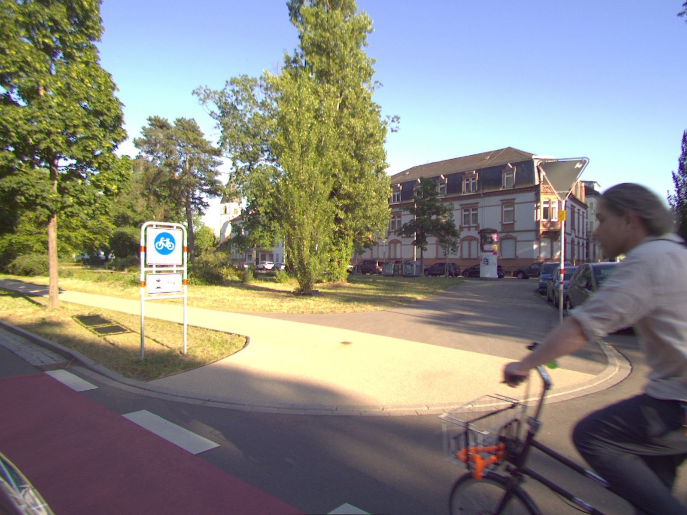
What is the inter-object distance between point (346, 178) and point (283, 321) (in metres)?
12.4

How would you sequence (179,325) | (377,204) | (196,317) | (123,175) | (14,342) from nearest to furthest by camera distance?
(14,342) → (179,325) → (196,317) → (123,175) → (377,204)

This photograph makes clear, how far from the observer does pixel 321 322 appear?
9.89m

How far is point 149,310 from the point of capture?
1239 cm

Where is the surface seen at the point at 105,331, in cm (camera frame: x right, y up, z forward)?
(-523, -158, 943)

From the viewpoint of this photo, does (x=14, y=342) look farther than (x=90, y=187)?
No

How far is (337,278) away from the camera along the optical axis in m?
22.3

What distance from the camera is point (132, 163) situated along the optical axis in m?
13.1

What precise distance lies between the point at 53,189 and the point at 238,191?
37.5 metres

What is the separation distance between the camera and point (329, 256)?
16.2 metres

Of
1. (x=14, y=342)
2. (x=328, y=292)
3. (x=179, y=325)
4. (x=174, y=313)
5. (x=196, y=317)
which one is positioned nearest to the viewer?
(x=14, y=342)

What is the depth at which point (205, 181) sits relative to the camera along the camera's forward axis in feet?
200

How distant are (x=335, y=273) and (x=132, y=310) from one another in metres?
11.3

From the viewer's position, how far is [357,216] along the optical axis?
71.5 feet

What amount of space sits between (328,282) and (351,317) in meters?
11.8

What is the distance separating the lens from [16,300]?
16.5 m

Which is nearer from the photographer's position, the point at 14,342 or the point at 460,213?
the point at 14,342

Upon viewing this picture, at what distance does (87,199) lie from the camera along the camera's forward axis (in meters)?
12.0

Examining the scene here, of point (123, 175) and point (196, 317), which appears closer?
point (196, 317)

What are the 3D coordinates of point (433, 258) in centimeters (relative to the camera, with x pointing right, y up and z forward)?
(1144, -9, 5418)

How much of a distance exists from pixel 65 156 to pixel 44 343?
6.77 metres

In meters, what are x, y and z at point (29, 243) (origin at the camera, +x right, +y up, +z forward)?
(-28.28, 1.25, 38.63)

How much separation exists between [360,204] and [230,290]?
756 centimetres
